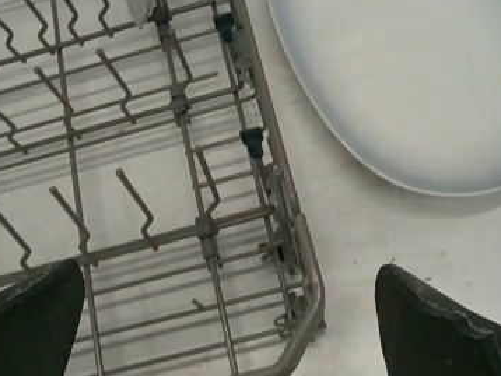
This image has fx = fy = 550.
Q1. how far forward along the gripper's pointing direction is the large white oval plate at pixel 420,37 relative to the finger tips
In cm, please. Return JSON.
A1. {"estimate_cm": 31.1}

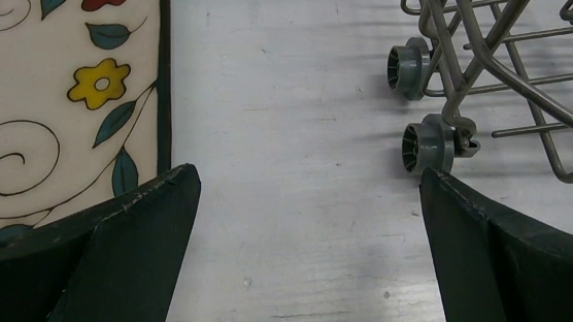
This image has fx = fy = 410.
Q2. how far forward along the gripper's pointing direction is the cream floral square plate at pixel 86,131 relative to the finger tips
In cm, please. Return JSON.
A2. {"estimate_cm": 4.7}

